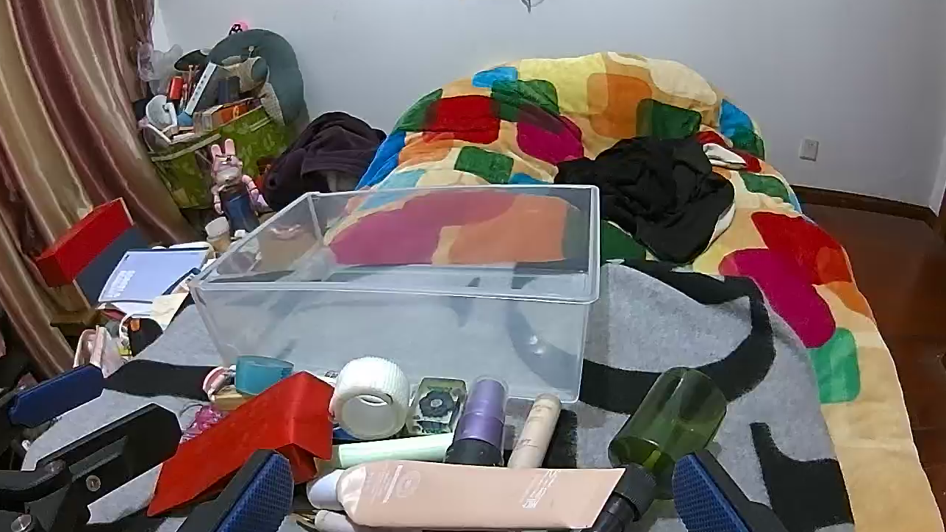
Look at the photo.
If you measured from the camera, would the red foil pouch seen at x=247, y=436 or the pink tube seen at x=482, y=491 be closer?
the pink tube
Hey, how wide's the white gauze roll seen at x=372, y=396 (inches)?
1.5 in
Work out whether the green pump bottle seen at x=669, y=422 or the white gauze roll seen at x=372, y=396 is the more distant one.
the white gauze roll
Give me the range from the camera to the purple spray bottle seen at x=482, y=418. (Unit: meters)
0.199 m
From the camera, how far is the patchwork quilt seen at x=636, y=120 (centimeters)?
81.2 cm
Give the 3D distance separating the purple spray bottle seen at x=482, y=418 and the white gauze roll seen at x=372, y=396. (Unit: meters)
0.055 m
